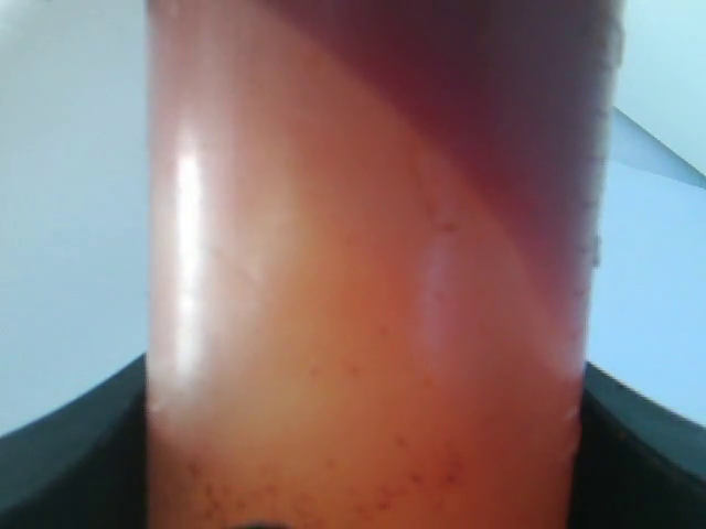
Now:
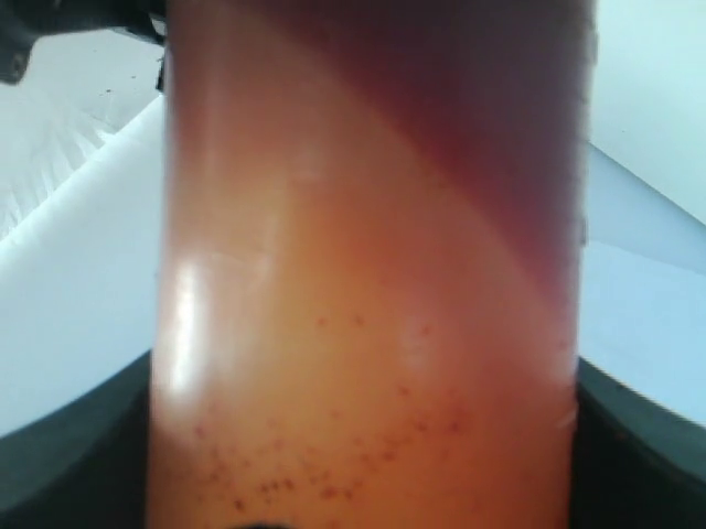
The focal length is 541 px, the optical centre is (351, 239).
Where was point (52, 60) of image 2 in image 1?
out of view
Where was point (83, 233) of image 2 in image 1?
out of view
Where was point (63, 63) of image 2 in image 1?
out of view
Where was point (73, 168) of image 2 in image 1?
out of view
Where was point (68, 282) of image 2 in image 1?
out of view
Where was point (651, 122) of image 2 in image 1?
out of view
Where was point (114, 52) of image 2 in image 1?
out of view
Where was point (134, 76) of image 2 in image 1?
out of view
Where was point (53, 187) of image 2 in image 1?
out of view
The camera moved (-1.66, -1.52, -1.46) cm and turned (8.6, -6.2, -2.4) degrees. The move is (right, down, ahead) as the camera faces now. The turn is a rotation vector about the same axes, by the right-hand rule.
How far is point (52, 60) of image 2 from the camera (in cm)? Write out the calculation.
Match in image 1: out of view, so can't triangulate
Depth by eye ~ 44.3 cm
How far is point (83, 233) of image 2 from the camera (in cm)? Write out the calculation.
Match in image 1: out of view, so can't triangulate
Depth by eye ~ 39.4 cm
